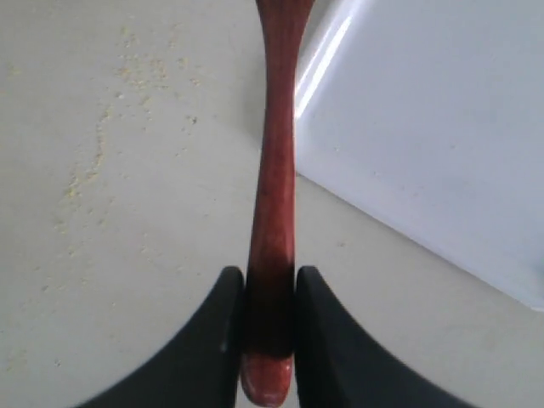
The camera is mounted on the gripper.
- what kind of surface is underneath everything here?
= a pale, flat surface
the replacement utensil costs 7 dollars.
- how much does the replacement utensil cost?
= it costs 7 dollars.
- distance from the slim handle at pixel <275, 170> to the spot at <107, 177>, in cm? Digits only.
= 21.4
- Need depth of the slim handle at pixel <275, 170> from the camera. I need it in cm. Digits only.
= 10.9
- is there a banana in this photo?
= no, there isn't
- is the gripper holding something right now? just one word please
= yes
